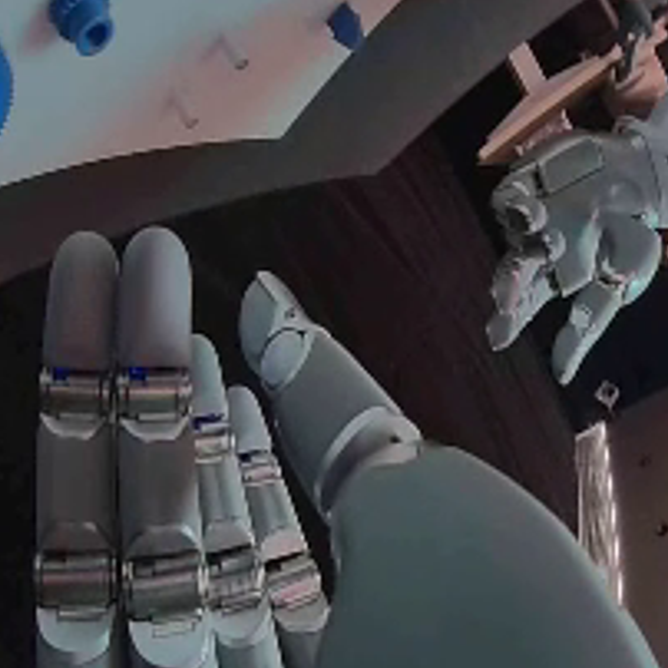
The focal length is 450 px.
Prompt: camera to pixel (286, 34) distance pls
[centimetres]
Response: 28.0 centimetres

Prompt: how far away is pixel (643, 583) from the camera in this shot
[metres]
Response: 1.516 metres

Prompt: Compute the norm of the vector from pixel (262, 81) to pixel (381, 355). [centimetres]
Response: 91.8 centimetres

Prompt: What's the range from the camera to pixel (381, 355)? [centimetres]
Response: 119.1 centimetres

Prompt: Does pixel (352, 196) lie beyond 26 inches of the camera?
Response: yes

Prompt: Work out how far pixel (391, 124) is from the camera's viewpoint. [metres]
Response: 0.616 metres

